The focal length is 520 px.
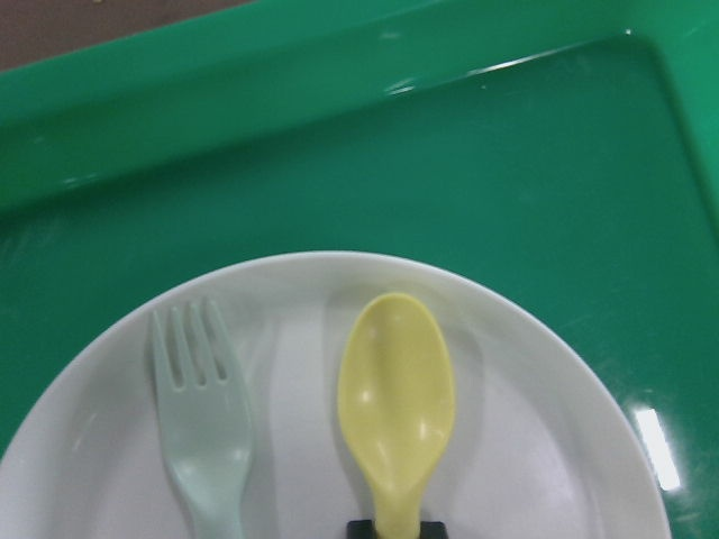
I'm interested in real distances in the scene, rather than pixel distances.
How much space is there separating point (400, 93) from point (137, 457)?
0.431 ft

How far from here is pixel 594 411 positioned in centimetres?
14.3

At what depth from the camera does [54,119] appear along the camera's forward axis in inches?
5.15

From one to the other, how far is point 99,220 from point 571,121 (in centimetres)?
14.8

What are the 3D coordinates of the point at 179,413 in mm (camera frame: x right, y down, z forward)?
(-49, 39, 142)

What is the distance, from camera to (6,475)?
5.00 inches

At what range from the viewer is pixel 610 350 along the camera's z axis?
0.16 meters

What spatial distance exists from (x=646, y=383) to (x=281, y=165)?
130 millimetres

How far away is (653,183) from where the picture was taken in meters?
0.17

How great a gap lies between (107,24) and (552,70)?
0.14 meters

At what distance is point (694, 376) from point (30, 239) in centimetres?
20.5

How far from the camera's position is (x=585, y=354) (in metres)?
0.16

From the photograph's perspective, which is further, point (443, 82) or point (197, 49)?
point (443, 82)

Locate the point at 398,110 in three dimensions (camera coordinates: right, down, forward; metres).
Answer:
(0.012, -0.050, 0.162)

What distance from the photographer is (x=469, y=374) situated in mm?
152

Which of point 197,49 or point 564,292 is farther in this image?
point 564,292

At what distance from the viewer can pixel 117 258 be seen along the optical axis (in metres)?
0.15

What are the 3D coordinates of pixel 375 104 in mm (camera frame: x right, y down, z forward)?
(5, -52, 162)

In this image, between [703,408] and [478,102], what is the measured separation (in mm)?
118

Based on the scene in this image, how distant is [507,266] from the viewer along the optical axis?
0.16 meters
